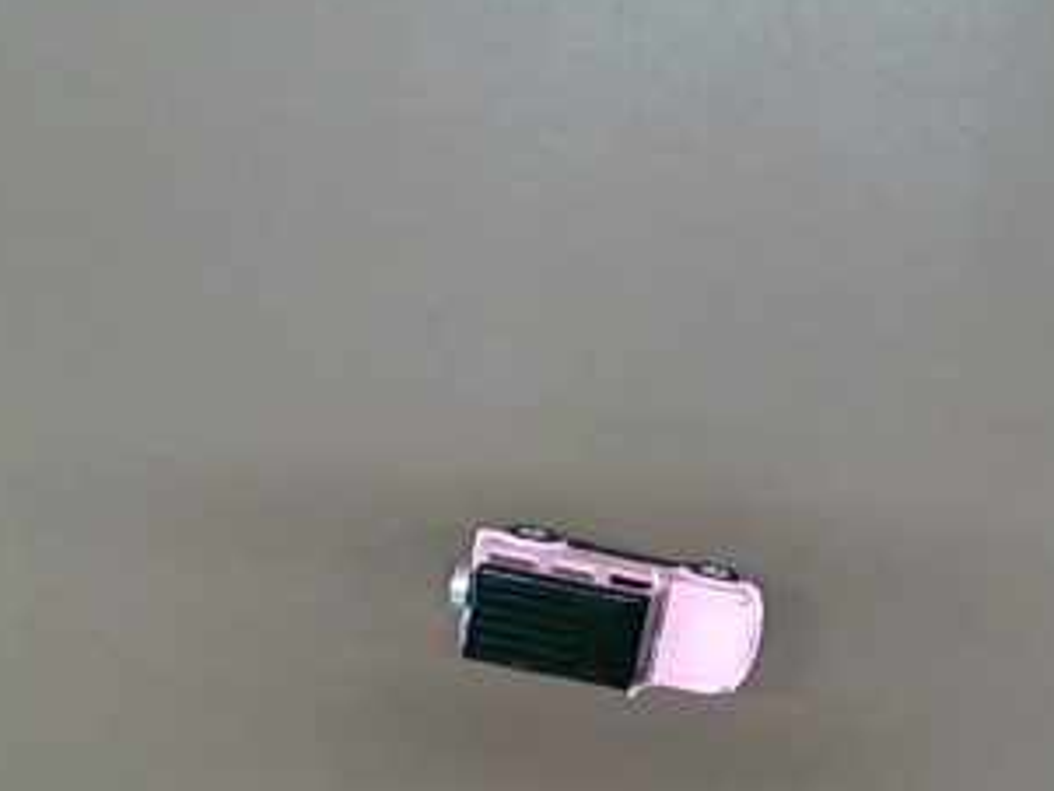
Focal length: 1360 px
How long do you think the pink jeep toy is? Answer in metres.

0.129

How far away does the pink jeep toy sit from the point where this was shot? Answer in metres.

0.544

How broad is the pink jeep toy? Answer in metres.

0.056

